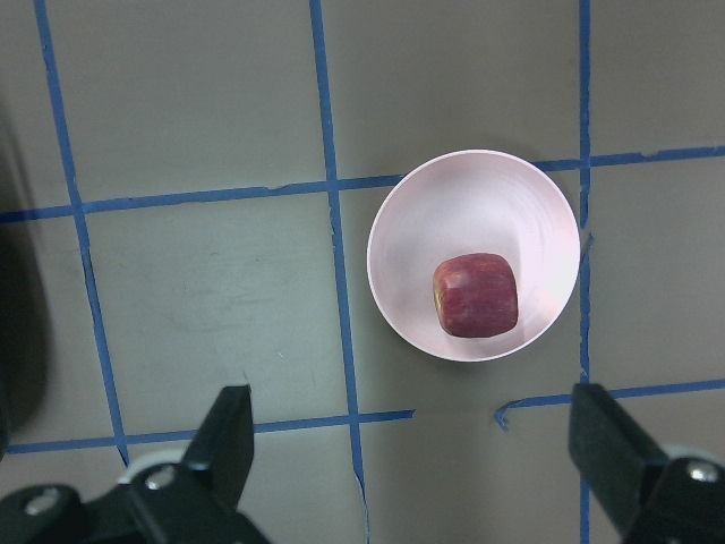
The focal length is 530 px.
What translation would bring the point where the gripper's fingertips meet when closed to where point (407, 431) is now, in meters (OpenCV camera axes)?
(0.025, 0.127, 0.387)

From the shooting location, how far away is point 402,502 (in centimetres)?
56.2

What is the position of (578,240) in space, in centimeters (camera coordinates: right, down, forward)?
(18.8, -2.6, 48.2)

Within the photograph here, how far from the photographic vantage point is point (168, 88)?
0.473 metres

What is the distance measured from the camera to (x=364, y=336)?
0.524m

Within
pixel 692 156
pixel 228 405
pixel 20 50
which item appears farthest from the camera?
pixel 692 156

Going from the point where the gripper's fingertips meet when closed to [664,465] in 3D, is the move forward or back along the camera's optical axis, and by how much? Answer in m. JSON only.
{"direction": "back", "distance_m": 0.057}

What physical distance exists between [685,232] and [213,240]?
45.5 centimetres

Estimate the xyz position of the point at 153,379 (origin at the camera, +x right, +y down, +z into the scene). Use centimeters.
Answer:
(-21.6, 10.8, 52.5)

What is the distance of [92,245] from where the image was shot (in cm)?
49.8

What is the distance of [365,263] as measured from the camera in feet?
1.673

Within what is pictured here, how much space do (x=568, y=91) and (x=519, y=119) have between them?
1.99 inches

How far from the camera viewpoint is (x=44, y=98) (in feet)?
1.543

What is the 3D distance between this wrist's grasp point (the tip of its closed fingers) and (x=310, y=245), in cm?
35.8

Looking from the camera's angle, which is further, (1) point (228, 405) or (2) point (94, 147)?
(2) point (94, 147)

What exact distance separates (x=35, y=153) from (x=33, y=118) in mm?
31

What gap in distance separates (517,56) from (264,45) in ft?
0.741

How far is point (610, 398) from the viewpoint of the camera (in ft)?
0.432

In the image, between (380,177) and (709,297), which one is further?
(709,297)

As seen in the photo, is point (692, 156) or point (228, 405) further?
point (692, 156)

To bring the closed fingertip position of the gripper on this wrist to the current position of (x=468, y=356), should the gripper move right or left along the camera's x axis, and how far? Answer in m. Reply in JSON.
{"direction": "right", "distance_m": 0.080}

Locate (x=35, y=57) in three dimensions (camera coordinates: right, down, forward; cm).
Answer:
(-29.6, -18.7, 46.4)

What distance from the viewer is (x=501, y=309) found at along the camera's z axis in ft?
1.438

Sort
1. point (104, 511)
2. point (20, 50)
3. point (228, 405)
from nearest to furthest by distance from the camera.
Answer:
1. point (104, 511)
2. point (228, 405)
3. point (20, 50)

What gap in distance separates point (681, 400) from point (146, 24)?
632 mm

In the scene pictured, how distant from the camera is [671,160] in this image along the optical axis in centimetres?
50.0

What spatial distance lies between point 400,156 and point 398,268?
0.104m
